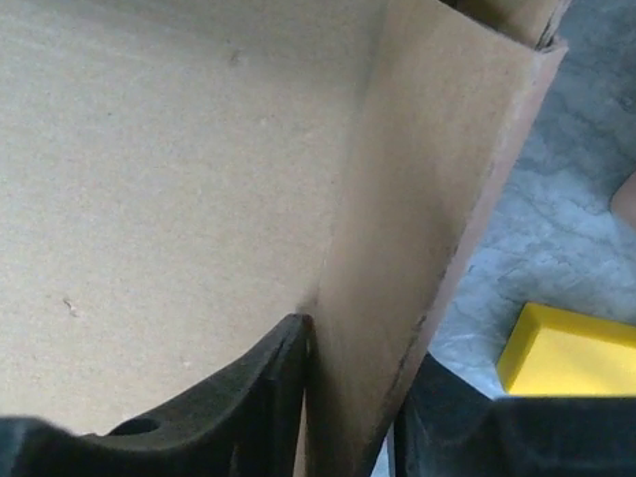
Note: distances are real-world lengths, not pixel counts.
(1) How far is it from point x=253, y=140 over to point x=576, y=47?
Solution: Looks like 8.9 cm.
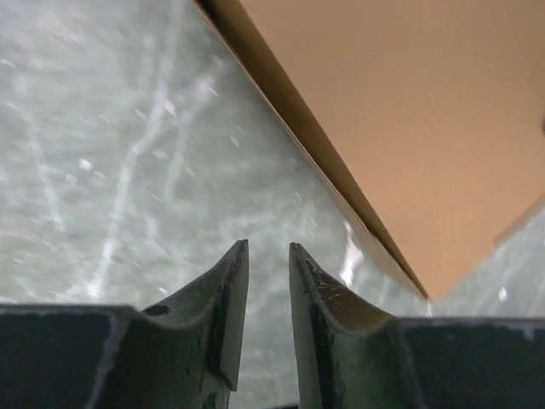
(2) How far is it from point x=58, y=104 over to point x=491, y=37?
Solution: Looks like 27.6 cm.
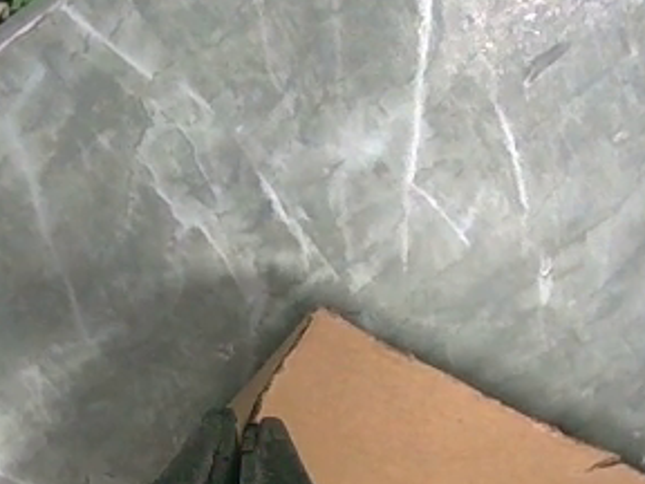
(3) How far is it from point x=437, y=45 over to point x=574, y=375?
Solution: Looks like 8.3 cm.
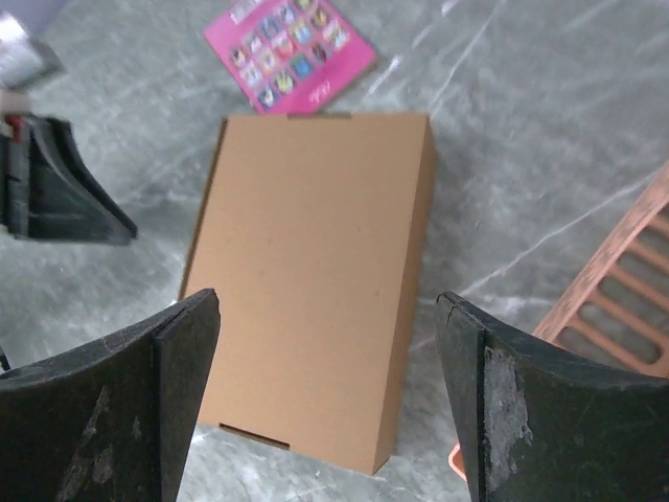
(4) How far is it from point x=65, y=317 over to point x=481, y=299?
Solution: Looks like 45.0 cm.
